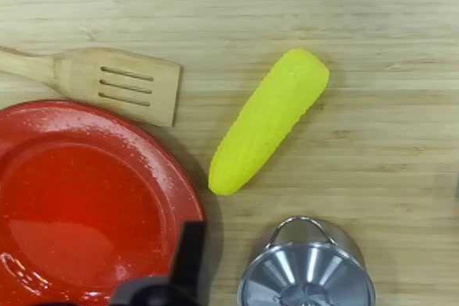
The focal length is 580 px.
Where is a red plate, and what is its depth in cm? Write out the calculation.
Pixel: (68, 195)
Edges: (9, 107), (113, 291)
Apparent size = √((113 - 9)² + (291 - 107)²) = 211 px
True size ≈ 20.6 cm
Depth = focal length · true size / apparent size = 580 · 20.6 / 211 = 56.6 cm
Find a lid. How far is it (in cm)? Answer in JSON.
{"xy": [305, 289], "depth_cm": 50.5}
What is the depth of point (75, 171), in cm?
54.0
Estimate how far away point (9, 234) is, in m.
0.57
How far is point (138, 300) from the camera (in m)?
0.11
